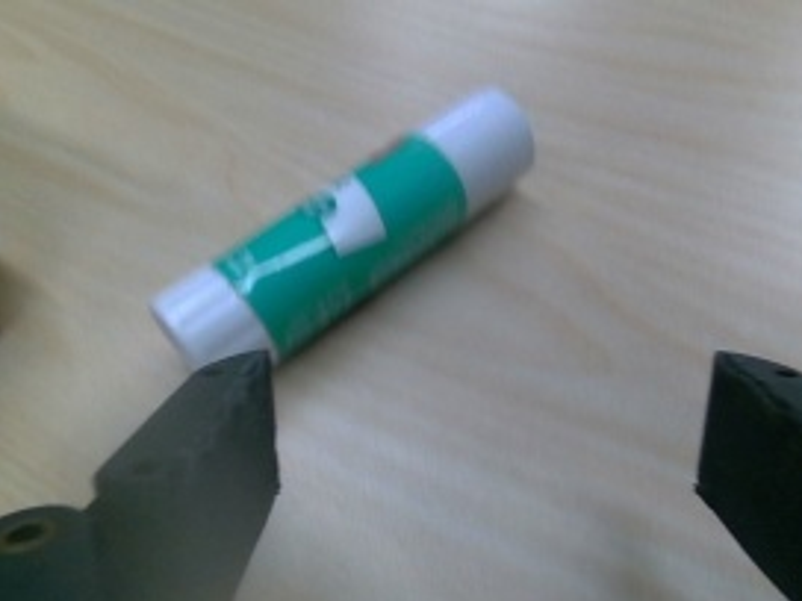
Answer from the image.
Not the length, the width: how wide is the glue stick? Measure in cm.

2.4 cm

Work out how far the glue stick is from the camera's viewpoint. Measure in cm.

13.4 cm

